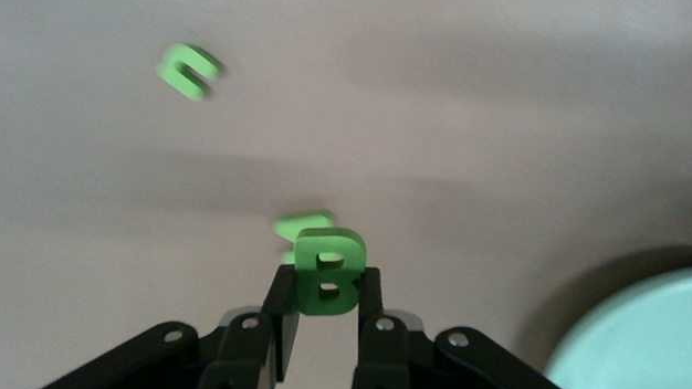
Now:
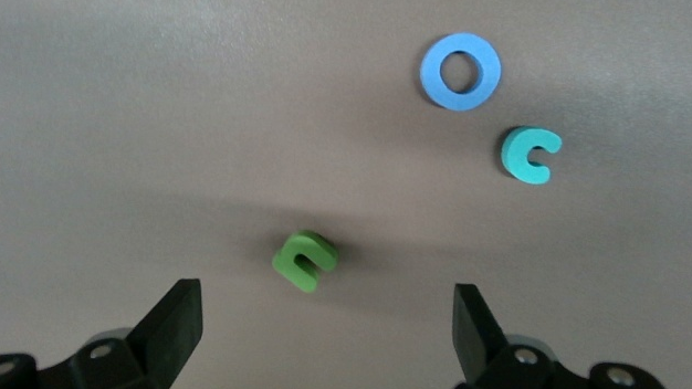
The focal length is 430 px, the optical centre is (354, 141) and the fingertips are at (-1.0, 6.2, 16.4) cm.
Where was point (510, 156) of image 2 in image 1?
out of view
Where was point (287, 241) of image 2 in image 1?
[168, 49]
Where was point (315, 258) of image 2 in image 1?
[196, 66]
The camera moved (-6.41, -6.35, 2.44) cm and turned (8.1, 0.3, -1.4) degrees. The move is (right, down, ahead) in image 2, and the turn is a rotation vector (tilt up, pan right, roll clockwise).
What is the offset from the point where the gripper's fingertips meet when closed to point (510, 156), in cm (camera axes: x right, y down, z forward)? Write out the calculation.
Match in image 1: out of view, so can't triangulate
Depth ≈ 18.7 cm
Right of the camera = (x - centre x) · depth / focal length = (510 - 354) · 18.7 / 430 = 6.8 cm
Down from the camera = (y - centre y) · depth / focal length = (156 - 141) · 18.7 / 430 = 0.7 cm
Offset = (right, down, depth) - fingertips = (6.8, 0.7, 18.7) - (-1.0, 6.2, 16.4) = (7.8, -5.5, 2.3) cm
If I closed now, would that point be between the fingertips? no
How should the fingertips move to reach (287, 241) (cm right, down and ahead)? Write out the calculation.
Match in image 1: (168, 49)
Lens distortion: small
With the camera's turn undone = (168, 49) rotated by (-8.1, -0.3, 1.4) degrees = (171, 107)
Shift in y = 107 - 241 = -134 px
Pixels from centre = 107 - 141 = -34 px
Depth = (focal length · move down - pixels from centre · move ahead) / shift = (430 · (-6.35) - (-34) · 2.44) / (-134) = (-2730.5 - (-82.96)) / (-134) = -2647.54 / (-134) = 19.8 cm
Right of the camera = (x - centre x) · depth / focal length = (287 - 354) · 19.8 / 430 = -3.1 cm
Down from the camera = (y - centre y) · depth / focal length = (241 - 141) · 19.8 / 430 = 4.6 cm
Offset = (right, down, depth) - fingertips = (-3.1, 4.6, 19.8) - (-1.0, 6.2, 16.4) = (-2.1, -1.6, 3.4) cm
If I closed now, would that point be between the fingertips? no
